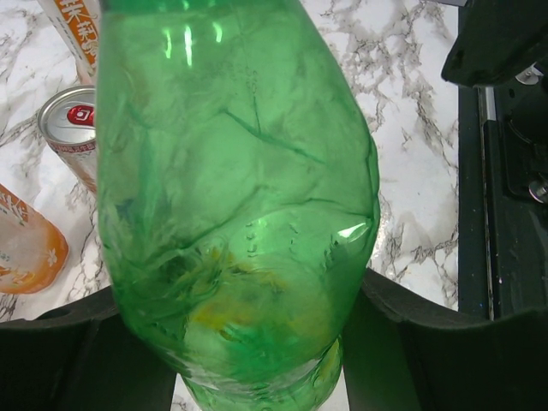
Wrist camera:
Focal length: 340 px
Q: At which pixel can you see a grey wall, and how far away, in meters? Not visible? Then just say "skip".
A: skip
Q: Give a pixel on a translucent green plastic bottle, and its distance along the optical axis in meters. Not visible? Then just say "skip".
A: <240, 214>, 0.075 meters
